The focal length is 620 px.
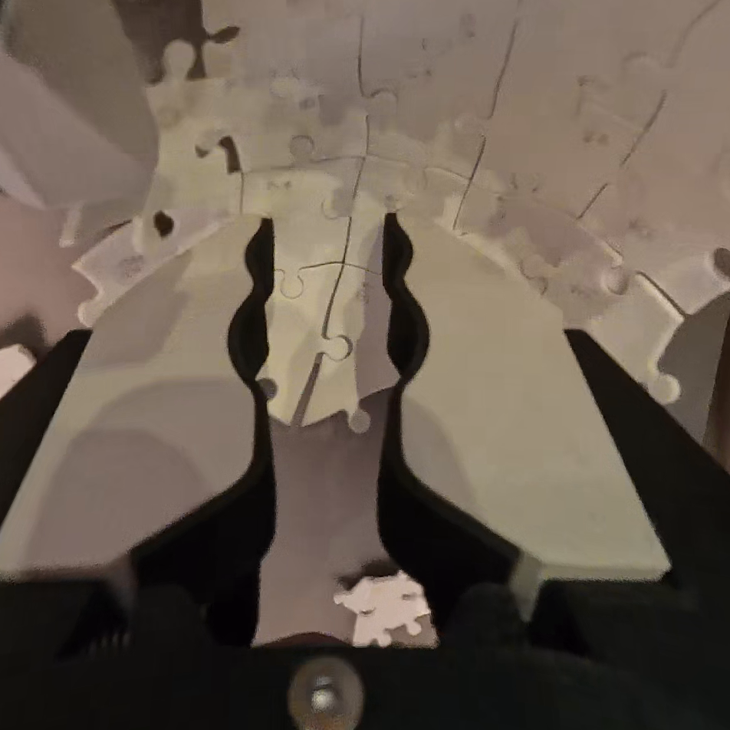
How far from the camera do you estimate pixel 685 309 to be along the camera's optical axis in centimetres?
12.1

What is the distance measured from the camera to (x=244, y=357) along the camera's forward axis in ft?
0.32

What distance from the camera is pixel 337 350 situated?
0.500 feet

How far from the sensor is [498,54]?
9.7cm

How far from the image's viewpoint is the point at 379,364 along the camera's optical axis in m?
0.16

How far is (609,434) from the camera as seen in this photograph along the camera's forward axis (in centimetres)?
8.1

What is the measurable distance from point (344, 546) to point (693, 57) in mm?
185

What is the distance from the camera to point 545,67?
0.317 ft

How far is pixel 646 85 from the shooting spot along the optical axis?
0.09 m

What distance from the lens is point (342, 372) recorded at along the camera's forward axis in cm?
15.5

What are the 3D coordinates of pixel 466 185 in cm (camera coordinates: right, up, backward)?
(2.1, 3.9, -12.7)

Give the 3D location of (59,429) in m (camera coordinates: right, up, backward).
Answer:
(-0.038, -0.007, -0.077)

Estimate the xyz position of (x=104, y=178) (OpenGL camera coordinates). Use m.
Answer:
(-0.033, 0.024, -0.073)
